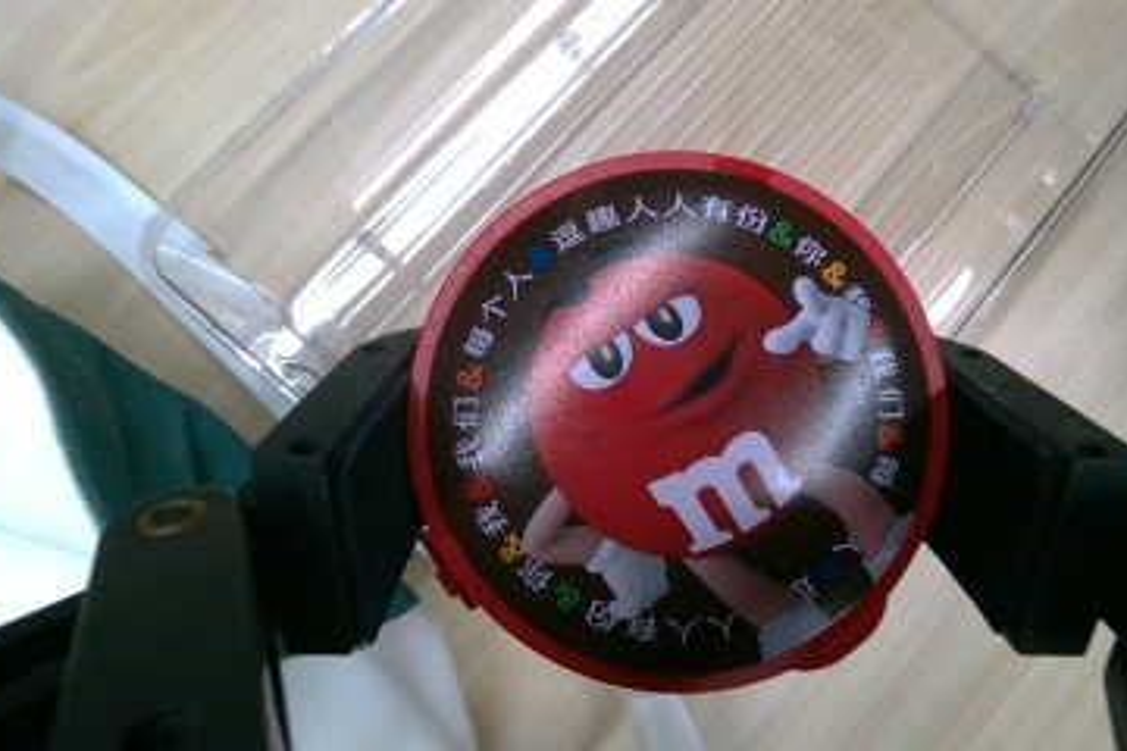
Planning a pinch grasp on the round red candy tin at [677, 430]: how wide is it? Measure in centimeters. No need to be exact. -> Approximately 7 cm.
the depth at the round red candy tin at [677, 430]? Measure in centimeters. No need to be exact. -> Approximately 8 cm.
